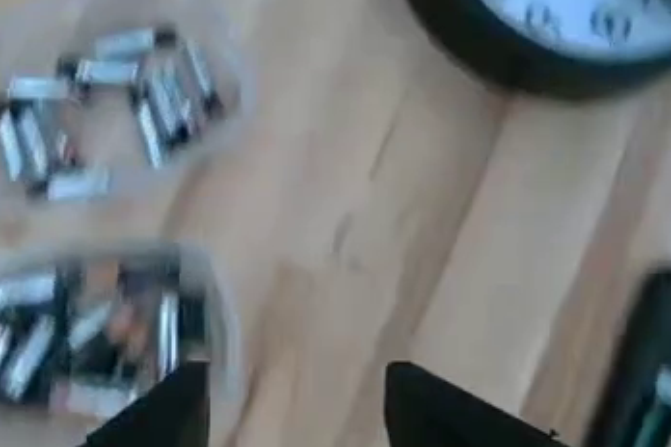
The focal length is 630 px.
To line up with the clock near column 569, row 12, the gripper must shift right.
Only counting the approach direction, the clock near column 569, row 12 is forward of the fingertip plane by 26.8 cm.
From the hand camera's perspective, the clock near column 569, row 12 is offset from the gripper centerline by 8.1 cm up.
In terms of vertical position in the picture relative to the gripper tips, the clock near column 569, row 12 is further up.
